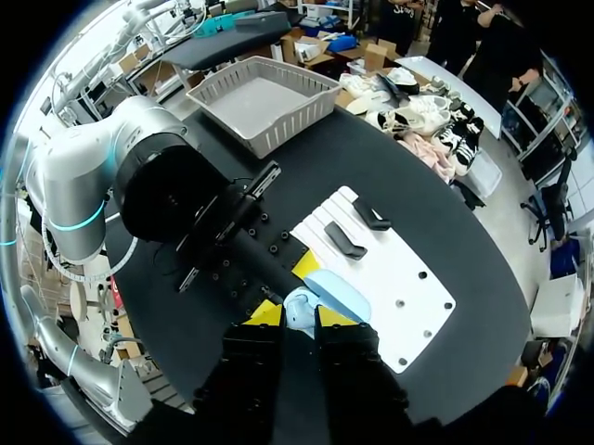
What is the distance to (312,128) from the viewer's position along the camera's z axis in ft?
1.242

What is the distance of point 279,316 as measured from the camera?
10.9 centimetres

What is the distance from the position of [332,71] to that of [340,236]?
1.709 m

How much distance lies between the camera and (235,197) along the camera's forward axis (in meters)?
0.136

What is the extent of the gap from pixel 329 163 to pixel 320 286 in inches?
11.56

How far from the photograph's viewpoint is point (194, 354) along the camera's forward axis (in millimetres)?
261

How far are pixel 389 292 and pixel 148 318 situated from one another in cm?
45.3

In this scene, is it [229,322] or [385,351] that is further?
[229,322]

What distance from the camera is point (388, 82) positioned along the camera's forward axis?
2.028 ft

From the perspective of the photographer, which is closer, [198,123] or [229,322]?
[229,322]

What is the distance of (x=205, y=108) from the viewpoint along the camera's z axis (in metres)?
0.334

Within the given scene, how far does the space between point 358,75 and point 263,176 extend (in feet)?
3.156

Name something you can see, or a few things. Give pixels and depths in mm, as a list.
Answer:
- case (299,310): 120 mm

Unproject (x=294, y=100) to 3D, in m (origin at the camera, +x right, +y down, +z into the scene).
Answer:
(-0.016, -0.336, 0.415)

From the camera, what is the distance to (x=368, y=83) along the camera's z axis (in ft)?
2.244

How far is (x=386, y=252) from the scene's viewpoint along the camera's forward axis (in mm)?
286

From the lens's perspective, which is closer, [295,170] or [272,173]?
[272,173]

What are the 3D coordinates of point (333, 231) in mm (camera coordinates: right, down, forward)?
(46, -2, 275)
